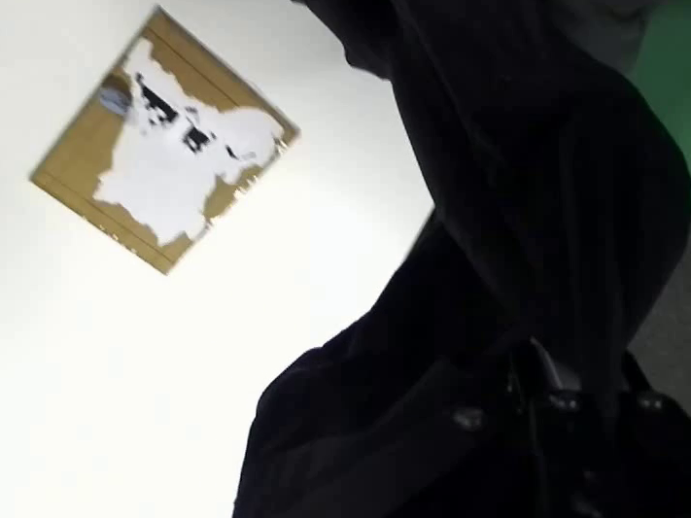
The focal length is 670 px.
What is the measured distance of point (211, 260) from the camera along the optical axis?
96.7 cm

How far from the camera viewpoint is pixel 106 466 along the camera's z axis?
3.922 ft

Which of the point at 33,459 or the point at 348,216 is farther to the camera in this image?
the point at 33,459

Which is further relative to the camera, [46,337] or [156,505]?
[156,505]

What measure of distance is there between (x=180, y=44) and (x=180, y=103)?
71 mm

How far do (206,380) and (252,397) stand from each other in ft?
0.249

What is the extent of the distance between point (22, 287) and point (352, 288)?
0.470 m

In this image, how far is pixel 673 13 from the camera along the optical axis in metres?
0.977

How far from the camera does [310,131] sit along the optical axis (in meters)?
0.857

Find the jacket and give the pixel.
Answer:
(528, 156)

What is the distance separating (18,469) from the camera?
1214 mm

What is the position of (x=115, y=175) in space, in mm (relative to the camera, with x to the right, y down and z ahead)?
(-292, -106, 920)

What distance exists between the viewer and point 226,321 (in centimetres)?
101.8

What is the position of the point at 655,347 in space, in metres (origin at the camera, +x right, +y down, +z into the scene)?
(0.906, 0.258, 1.830)

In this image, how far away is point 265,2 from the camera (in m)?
0.791

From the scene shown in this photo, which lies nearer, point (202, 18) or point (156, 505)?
point (202, 18)

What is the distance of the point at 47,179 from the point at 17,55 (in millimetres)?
155

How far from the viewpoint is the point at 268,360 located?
1.046 m
